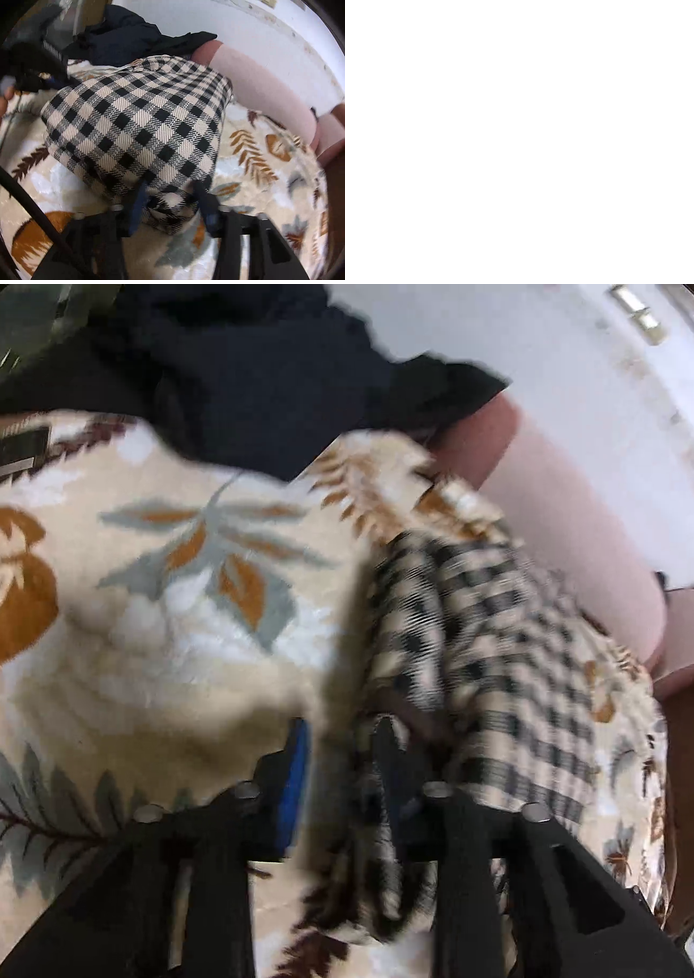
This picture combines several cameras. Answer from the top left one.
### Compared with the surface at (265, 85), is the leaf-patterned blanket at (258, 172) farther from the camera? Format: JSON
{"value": false}

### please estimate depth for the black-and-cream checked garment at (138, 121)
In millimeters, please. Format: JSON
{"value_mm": 119}

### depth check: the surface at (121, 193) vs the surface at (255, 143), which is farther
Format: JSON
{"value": "surface at (255, 143)"}

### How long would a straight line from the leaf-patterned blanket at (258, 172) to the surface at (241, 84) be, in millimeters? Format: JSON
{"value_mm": 393}

